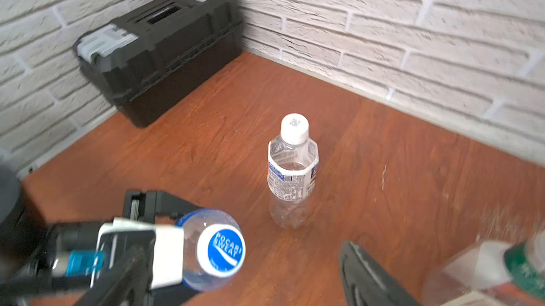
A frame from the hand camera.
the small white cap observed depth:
11.6 in
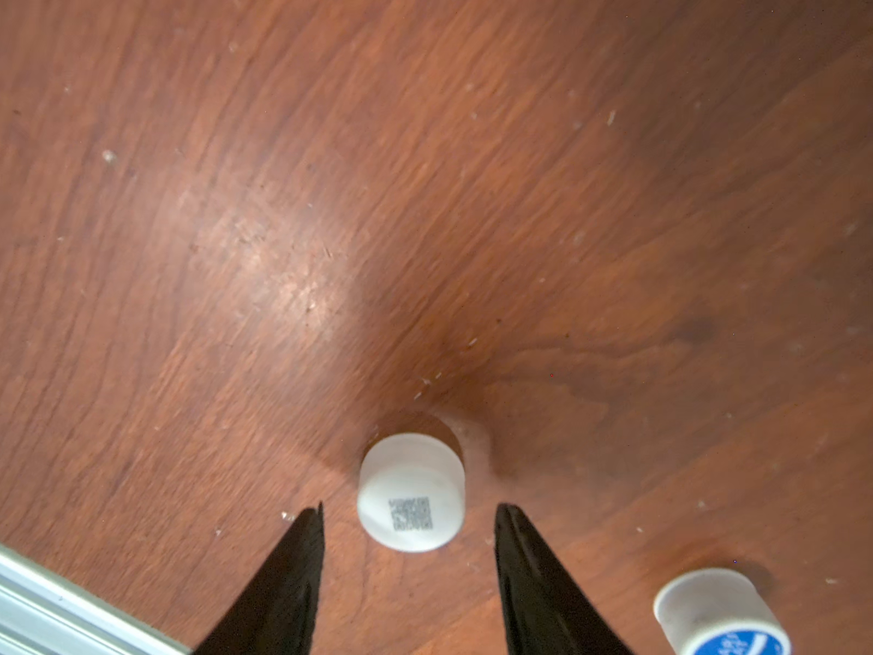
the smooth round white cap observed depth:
3.5 in
